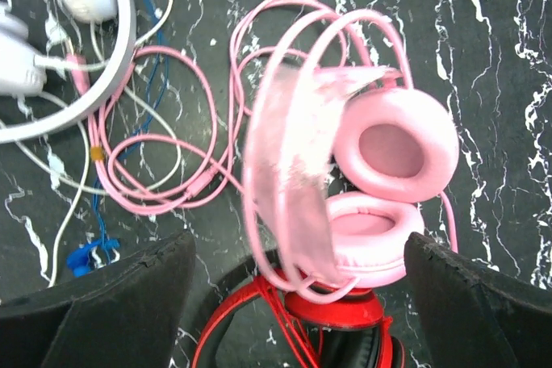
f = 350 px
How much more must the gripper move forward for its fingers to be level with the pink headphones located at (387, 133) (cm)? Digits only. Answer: 13.9
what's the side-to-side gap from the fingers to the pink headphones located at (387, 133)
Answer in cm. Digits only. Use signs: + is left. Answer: -7.0
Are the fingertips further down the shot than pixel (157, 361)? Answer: no
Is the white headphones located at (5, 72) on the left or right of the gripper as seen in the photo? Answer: left
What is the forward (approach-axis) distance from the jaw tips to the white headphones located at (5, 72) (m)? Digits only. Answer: 0.120
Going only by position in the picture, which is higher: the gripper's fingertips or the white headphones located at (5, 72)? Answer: the white headphones located at (5, 72)
